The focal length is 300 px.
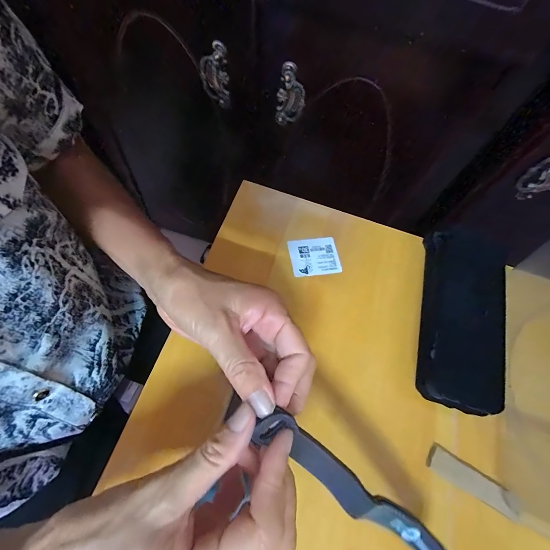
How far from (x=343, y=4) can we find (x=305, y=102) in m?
0.118

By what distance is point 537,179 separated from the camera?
39.4 centimetres

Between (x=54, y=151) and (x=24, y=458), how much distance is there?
26.8 centimetres

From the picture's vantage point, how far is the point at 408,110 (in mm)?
396

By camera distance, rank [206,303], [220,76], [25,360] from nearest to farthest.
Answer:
[206,303] → [25,360] → [220,76]

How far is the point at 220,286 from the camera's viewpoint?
19.7 cm

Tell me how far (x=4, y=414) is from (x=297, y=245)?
30.3 centimetres

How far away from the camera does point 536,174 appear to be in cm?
39.0

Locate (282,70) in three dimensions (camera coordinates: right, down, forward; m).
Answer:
(0.011, -0.278, 0.406)

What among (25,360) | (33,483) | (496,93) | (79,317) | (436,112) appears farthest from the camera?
(436,112)

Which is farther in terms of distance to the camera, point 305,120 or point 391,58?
point 305,120

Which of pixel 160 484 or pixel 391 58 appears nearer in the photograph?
pixel 160 484

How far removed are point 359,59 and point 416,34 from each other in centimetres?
6.5

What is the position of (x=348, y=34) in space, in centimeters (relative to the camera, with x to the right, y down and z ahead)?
(8.7, -28.4, 35.1)

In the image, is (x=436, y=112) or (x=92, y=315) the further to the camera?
(x=436, y=112)

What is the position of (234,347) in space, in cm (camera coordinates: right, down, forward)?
(-2.4, 4.4, 17.8)

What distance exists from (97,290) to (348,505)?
0.840ft

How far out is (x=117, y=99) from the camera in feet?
1.510

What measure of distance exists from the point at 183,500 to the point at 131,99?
52.6 centimetres

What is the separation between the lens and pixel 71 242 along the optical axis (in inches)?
9.29

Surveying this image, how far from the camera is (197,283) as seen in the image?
7.76 inches

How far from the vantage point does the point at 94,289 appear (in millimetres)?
262

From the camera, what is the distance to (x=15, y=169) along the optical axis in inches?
7.02
